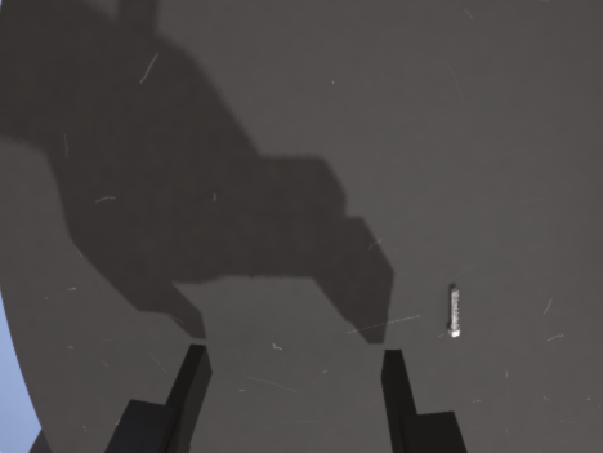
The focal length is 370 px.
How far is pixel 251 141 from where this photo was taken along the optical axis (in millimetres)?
118

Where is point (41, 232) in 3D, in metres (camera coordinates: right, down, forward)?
(-0.117, 0.004, 0.140)

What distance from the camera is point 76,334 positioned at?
16.7 cm

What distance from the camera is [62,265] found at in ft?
0.48

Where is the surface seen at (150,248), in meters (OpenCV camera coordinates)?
(-0.060, 0.009, 0.139)

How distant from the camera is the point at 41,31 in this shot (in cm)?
10.1

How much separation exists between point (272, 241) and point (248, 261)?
13 mm

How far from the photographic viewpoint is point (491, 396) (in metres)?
0.17

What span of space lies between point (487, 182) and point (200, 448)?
228mm

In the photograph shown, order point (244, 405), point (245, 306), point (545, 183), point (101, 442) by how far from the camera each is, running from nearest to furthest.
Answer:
point (545, 183) < point (245, 306) < point (244, 405) < point (101, 442)

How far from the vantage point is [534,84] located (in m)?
0.10

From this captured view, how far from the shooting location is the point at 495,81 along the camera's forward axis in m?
0.10

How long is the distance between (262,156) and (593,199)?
0.13 metres

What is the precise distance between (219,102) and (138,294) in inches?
3.58

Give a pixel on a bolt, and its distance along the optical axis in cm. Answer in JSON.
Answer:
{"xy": [454, 314], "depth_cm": 14.3}

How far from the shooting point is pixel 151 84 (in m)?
0.11

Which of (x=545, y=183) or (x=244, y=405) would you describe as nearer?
(x=545, y=183)

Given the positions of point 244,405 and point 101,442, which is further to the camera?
point 101,442
